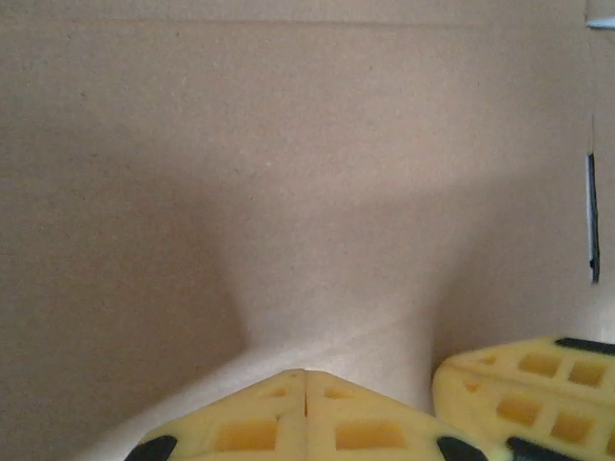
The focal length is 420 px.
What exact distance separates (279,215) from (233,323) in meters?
0.03

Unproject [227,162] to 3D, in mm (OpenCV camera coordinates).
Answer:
(-20, -17, 104)

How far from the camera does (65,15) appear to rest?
0.279 feet

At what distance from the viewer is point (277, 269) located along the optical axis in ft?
0.37

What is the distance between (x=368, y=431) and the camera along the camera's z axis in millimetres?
72

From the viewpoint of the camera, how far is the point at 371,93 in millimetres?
124

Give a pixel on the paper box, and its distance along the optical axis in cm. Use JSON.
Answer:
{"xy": [278, 143], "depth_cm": 11.0}

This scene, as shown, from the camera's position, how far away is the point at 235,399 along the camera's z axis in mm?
76

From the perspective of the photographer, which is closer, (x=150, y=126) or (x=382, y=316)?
(x=150, y=126)

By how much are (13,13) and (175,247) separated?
0.06 metres

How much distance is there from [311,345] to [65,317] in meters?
0.06

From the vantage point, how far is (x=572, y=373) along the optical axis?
0.394 feet

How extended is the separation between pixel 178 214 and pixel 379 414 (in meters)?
0.06

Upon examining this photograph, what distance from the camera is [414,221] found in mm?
135

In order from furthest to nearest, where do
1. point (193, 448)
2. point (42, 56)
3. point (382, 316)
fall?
1. point (382, 316)
2. point (42, 56)
3. point (193, 448)

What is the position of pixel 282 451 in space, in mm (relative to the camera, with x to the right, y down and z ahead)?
(-4, 32, 60)

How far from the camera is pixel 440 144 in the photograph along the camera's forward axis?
0.457 feet

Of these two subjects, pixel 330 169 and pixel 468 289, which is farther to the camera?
pixel 468 289
